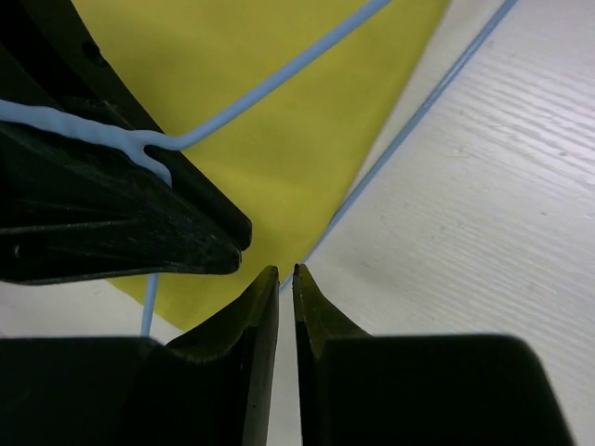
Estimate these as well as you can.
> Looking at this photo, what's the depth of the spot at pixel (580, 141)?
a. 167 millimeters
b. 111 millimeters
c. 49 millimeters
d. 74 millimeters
a.
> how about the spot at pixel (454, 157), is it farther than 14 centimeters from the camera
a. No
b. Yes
b.
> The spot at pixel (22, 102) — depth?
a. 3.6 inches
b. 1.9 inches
a.
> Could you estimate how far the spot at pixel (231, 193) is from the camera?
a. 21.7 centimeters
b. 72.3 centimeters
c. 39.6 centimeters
a.
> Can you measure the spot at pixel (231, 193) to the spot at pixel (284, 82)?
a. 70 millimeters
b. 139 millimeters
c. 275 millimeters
a.
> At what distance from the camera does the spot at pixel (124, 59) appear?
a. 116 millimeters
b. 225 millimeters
b.
